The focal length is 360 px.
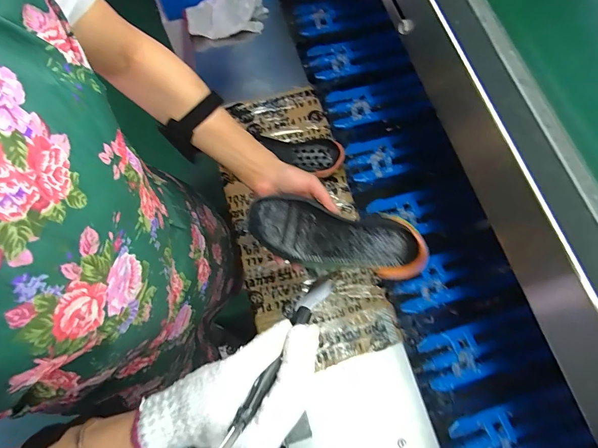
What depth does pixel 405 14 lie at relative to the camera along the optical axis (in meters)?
0.431

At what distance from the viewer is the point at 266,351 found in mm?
296

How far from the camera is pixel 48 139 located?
19.5 cm

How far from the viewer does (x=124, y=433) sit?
0.967 ft

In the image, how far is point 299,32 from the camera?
91.7 centimetres

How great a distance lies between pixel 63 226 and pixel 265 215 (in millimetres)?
305

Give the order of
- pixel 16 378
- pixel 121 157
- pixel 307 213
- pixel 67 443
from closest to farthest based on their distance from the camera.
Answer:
pixel 16 378, pixel 121 157, pixel 67 443, pixel 307 213

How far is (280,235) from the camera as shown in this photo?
510mm

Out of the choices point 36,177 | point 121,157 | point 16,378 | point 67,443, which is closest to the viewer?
point 36,177

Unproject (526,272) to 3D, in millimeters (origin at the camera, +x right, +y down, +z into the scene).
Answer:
(434, 92, 685)

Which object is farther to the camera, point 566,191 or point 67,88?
point 566,191

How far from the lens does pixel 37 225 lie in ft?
0.614

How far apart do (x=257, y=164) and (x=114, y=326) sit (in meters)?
0.290

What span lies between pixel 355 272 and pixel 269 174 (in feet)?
0.872

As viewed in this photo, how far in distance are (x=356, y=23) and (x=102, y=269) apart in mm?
901

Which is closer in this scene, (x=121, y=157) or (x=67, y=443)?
(x=121, y=157)

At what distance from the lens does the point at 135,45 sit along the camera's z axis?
399 mm

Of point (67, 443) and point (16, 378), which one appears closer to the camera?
point (16, 378)

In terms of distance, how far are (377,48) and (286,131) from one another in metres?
0.351

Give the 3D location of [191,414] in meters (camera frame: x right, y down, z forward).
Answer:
(-0.082, 0.146, 0.275)

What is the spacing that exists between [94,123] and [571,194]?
37.1 centimetres

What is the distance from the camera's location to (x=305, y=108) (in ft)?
2.555

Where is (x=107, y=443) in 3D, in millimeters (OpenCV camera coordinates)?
(-155, 178, 291)
